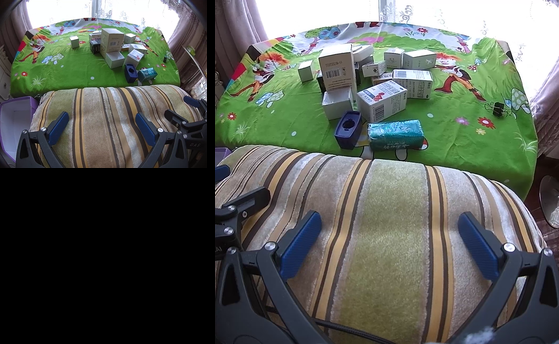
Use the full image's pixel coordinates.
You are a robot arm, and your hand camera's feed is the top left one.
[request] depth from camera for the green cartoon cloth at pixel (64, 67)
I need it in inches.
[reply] Approximately 8.9 inches.
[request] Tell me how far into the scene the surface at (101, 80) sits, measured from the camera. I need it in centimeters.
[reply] 21.0 centimeters from the camera.
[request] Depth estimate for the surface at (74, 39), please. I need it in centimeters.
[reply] Approximately 25.6 centimeters.
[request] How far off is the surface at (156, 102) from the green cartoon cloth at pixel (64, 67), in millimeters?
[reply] Approximately 260 millimeters.
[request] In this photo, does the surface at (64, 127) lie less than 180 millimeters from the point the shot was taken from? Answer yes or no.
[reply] Yes.
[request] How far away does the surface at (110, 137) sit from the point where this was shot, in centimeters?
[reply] Its depth is about 8.4 centimeters.
